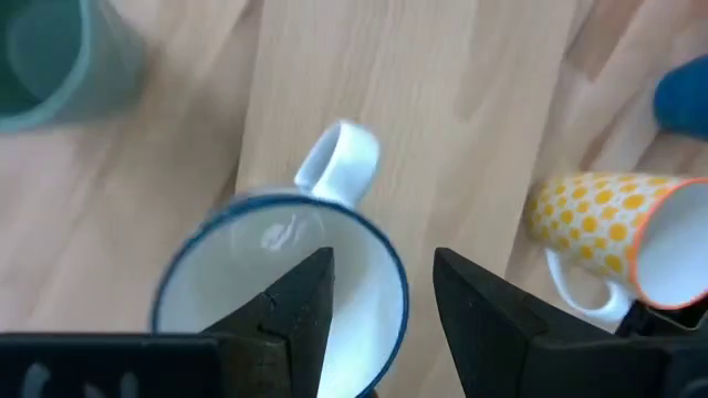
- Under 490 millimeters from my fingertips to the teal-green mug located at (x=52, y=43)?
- yes
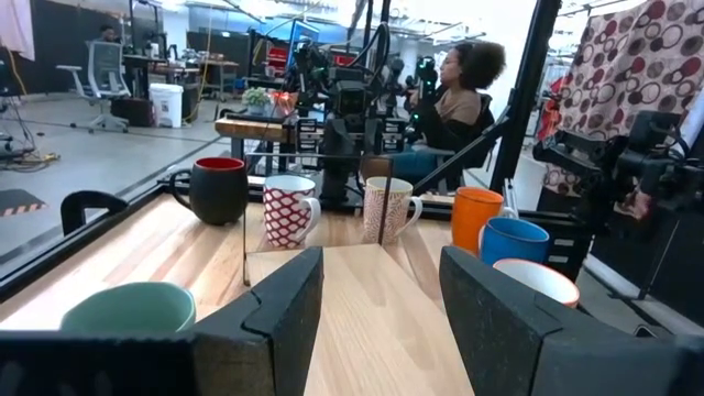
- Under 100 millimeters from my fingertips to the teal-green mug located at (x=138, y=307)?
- no
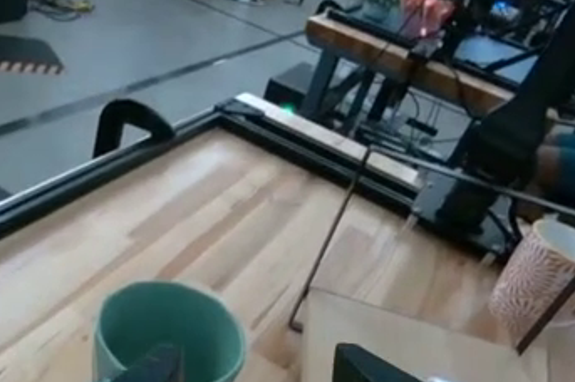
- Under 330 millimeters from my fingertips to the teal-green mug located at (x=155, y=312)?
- yes
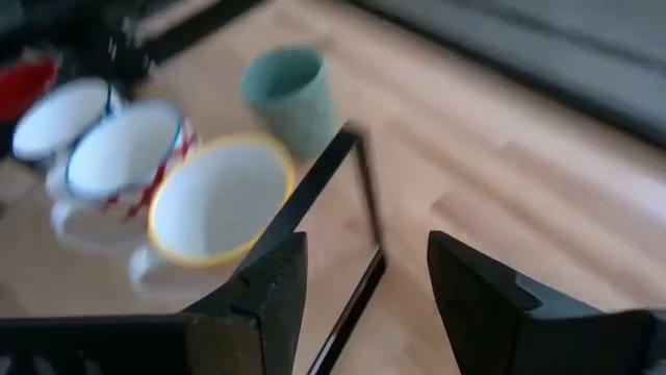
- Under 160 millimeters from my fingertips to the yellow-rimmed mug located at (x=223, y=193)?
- yes
